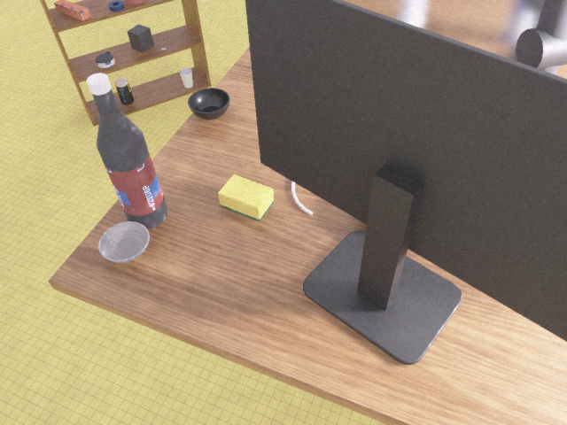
**Kindly provide the distance between the spot at (213, 355) and the sponge at (246, 197).**
About 0.947 m

**Now determine: the monitor at (432, 158) or the bowl at (124, 242), which is farther from the camera?**
The bowl

**The spot at (213, 355) vs the bottle at (127, 158): is the first one nearer the camera? True or false?**
False

